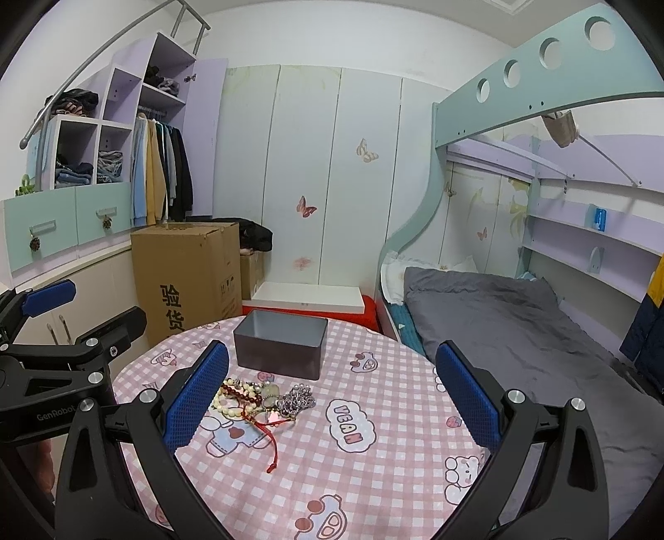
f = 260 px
Who is nearer to the camera, the spot at pixel (x=260, y=484) or the spot at pixel (x=527, y=122)?
Answer:
The spot at pixel (x=260, y=484)
what is distance of the spot at pixel (x=394, y=262) to the camera
Answer:
About 5.1 feet
I'm checking: the spot at pixel (x=513, y=305) further than 2 feet from the camera?
Answer:
Yes
What's the depth of the spot at pixel (x=254, y=106) in this frame?
Answer:
About 4.3 feet
Along the viewing direction, how far away is the spot at pixel (x=283, y=144)?
Answer:
About 4.6 feet
How far is the spot at pixel (x=513, y=305) away from the spot at pixel (x=315, y=112)?
Answer:
About 5.2 feet
